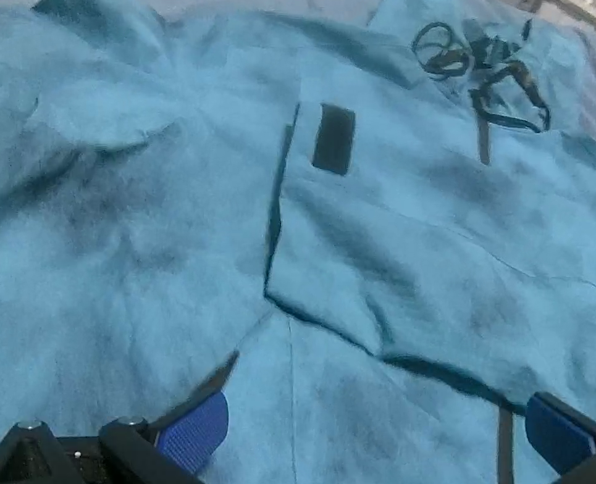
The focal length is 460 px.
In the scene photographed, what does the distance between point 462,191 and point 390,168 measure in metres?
0.07

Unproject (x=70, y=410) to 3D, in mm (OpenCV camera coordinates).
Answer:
(-110, 75, 186)

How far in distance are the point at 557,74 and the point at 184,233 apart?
526 mm

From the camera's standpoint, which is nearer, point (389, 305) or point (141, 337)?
point (141, 337)

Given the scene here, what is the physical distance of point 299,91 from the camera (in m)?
0.42

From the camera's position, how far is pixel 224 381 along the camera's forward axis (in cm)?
21.2

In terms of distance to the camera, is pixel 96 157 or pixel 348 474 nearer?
pixel 348 474

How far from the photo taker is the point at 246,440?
194 millimetres

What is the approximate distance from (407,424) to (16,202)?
0.25m

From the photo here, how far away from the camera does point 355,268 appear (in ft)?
0.98

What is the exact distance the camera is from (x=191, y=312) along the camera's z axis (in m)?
0.23

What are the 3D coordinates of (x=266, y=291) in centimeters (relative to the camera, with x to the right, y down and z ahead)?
(-1.8, 2.8, 26.0)

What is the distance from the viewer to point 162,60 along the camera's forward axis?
359 millimetres

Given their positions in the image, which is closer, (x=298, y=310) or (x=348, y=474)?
(x=348, y=474)

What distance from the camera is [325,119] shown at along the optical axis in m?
0.40

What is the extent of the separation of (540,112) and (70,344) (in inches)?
21.58

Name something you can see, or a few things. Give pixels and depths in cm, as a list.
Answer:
- teal shirt (117, 244): 24.6 cm

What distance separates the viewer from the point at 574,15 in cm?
139.7
